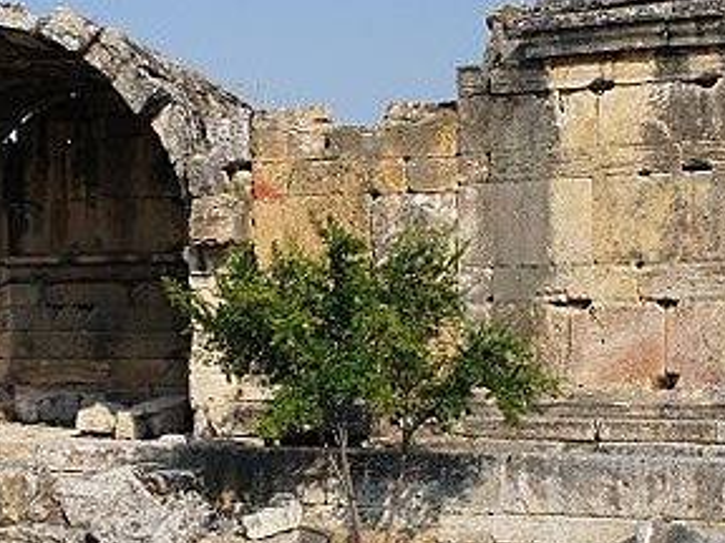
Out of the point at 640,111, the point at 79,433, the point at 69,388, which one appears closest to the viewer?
the point at 640,111

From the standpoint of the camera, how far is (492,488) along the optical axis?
1032 cm

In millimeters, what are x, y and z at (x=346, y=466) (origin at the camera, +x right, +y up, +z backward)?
(-118, -1382, -10208)

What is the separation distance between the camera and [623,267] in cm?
1188

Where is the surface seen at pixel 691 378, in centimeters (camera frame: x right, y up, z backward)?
(260, -85, -1173)

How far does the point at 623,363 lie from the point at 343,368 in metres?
3.06

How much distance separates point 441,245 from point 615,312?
5.76 ft

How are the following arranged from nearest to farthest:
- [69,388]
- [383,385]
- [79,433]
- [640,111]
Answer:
[383,385], [640,111], [79,433], [69,388]

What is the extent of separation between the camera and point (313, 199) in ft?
42.0

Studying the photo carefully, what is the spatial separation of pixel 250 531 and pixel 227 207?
12.2ft

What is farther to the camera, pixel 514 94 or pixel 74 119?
pixel 74 119

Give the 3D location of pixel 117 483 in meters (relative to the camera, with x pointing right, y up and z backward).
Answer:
(-1.69, -1.47, -9.82)

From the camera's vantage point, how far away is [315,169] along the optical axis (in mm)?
12793

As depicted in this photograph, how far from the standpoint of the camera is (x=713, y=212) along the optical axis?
38.1 ft

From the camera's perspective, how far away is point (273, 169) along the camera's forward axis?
12889 mm

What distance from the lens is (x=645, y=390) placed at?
1181 cm

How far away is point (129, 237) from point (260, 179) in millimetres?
4246

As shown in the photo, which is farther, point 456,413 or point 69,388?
point 69,388

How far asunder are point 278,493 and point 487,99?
3.89 metres

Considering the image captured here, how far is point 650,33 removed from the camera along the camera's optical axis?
11778mm

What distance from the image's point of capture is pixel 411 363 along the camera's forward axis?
1005cm

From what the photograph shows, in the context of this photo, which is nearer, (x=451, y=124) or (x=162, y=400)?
(x=451, y=124)

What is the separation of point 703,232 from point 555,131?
1463 mm
